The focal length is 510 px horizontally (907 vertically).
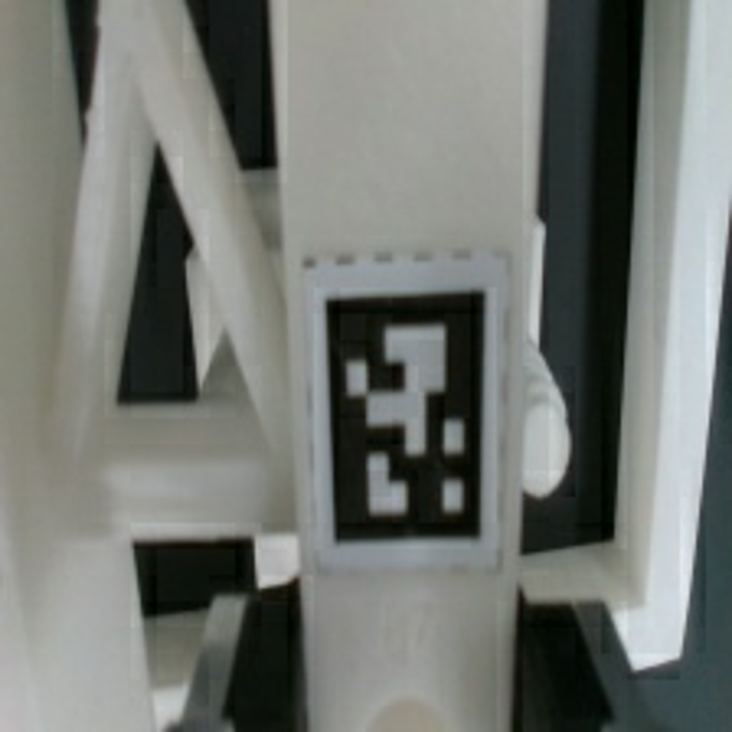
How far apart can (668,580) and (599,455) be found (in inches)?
1.55

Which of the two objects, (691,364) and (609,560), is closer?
(691,364)

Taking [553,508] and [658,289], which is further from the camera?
[553,508]

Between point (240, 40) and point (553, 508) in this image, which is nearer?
point (240, 40)

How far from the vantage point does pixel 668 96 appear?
188 millimetres

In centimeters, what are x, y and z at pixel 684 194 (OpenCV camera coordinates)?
(11.2, -3.3, 18.5)

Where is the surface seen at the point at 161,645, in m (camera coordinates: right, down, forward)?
(-0.095, 0.073, 0.234)

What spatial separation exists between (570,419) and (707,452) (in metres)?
0.069

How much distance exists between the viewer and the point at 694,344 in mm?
198

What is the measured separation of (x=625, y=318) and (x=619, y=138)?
0.045 metres

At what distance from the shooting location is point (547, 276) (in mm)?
220

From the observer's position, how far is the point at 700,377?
0.201 metres

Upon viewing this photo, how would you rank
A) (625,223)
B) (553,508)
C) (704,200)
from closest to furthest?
(704,200), (625,223), (553,508)

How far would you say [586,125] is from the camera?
8.16 inches

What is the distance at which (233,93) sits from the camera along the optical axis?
0.658 feet

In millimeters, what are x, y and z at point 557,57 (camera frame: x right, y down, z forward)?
(72, -66, 201)

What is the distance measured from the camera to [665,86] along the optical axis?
7.49 inches

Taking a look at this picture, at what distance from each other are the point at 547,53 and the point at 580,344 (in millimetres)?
72

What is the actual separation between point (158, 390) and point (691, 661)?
0.276m

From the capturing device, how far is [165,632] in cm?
23.9

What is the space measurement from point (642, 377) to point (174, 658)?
0.695 ft

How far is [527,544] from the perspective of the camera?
9.70 inches

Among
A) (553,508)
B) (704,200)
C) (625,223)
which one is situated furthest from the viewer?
(553,508)
